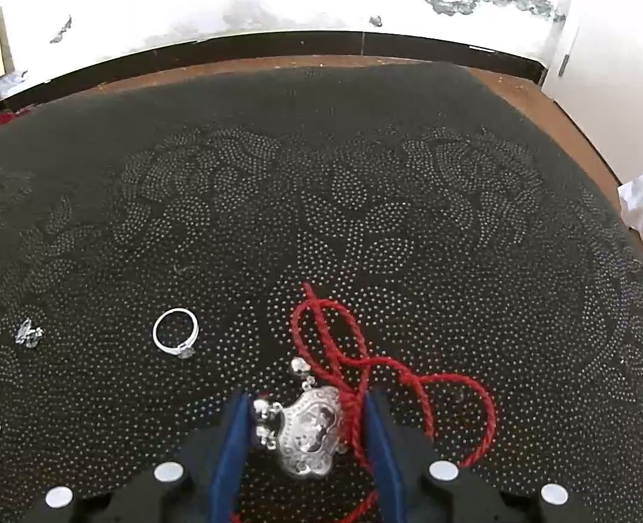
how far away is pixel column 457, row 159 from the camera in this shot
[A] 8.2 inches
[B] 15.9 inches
A
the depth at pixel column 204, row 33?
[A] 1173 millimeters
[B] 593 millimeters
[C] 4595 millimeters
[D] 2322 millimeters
A
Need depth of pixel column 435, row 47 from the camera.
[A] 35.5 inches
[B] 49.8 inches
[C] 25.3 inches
B
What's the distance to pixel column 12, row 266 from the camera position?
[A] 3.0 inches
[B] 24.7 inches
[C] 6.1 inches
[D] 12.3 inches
C
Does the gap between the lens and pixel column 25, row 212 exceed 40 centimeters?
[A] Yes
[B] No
B
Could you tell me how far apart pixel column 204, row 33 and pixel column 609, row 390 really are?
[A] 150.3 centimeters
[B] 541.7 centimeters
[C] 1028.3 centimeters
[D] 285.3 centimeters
A
